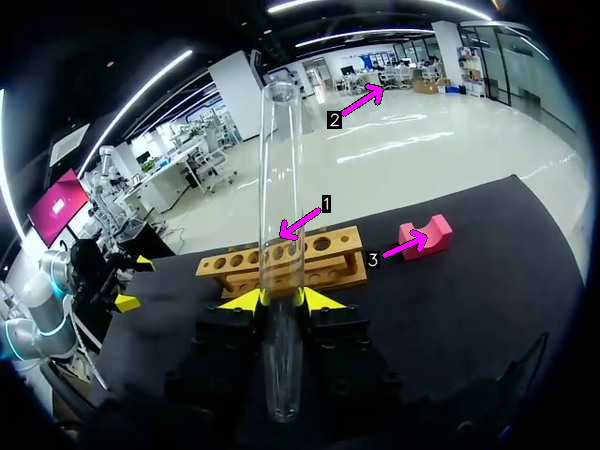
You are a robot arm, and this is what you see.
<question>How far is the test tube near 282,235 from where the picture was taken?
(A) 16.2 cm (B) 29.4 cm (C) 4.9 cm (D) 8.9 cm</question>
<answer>(D)</answer>
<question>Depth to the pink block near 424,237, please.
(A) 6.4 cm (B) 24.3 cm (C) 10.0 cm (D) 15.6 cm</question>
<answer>(B)</answer>
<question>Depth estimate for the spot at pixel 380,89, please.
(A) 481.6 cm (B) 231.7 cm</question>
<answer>(A)</answer>
